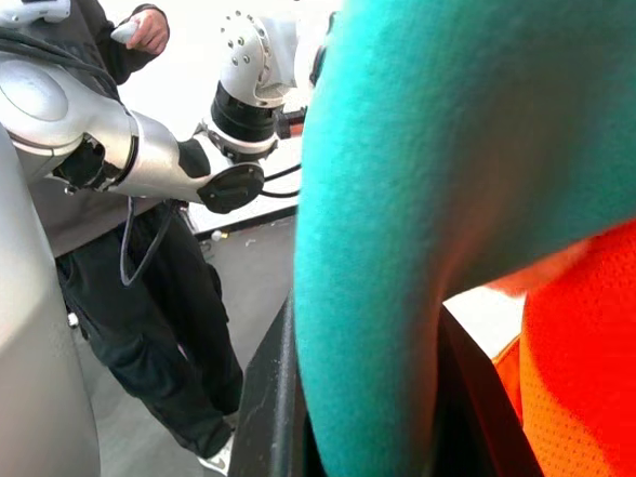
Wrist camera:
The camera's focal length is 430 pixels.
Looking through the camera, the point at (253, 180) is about 40.0cm away.
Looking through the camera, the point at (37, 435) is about 18.8cm away.
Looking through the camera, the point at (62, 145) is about 26.3cm away.
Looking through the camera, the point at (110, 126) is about 29.7cm away.
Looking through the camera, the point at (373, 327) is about 5.5cm away.
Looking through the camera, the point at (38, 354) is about 19.5cm away.
